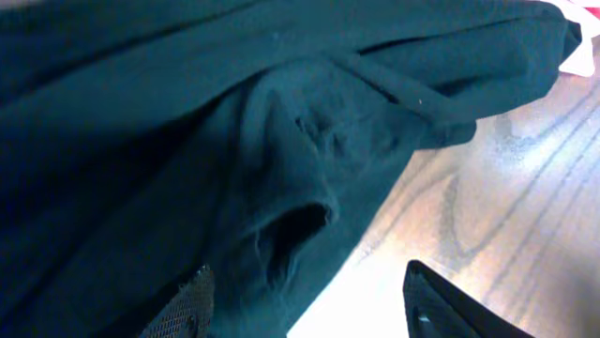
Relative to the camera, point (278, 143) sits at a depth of 12.8cm.
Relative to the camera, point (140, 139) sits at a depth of 12.9cm.
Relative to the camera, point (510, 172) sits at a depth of 21.5cm.
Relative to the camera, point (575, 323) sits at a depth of 21.4cm.
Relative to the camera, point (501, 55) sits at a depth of 17.0cm.
